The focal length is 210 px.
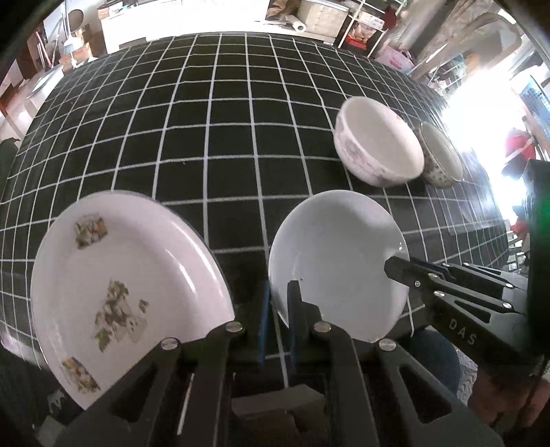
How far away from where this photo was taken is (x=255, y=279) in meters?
0.17

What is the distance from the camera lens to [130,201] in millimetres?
127

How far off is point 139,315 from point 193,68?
13.07 inches

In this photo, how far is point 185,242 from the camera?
0.14m

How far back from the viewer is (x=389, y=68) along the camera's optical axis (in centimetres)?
40.1

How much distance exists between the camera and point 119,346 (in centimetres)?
11.8

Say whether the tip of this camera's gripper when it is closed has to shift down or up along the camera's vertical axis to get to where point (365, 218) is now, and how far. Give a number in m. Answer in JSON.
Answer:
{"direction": "up", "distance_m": 0.044}

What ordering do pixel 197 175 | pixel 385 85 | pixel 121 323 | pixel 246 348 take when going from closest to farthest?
pixel 246 348
pixel 121 323
pixel 197 175
pixel 385 85

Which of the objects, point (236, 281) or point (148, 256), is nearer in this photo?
point (148, 256)

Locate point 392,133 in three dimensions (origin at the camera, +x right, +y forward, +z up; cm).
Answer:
(13.8, 20.9, 11.7)

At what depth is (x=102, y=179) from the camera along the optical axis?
16.3cm

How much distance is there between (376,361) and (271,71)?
0.36 meters

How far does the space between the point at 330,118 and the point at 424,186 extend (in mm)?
181

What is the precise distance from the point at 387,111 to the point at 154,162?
0.27m

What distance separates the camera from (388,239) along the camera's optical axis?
154mm

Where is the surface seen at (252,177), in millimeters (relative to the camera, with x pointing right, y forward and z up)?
(-25, 201, 51)

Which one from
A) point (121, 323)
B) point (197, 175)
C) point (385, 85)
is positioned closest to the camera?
point (121, 323)

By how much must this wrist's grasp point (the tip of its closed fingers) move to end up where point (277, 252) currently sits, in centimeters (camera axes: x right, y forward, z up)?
(0.0, 0.2, 2.0)

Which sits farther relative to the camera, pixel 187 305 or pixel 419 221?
pixel 419 221

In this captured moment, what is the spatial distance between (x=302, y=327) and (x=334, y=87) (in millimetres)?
356

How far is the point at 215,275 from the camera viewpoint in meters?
0.14

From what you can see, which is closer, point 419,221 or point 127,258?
point 127,258

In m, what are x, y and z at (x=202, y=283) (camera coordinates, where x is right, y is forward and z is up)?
(-0.055, 0.143, -0.039)

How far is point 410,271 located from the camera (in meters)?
0.13

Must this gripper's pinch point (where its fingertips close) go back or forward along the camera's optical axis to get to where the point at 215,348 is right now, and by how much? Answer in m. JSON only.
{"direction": "back", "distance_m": 0.066}

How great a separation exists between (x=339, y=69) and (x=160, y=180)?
38.5 centimetres

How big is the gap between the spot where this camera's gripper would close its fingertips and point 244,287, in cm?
5.1
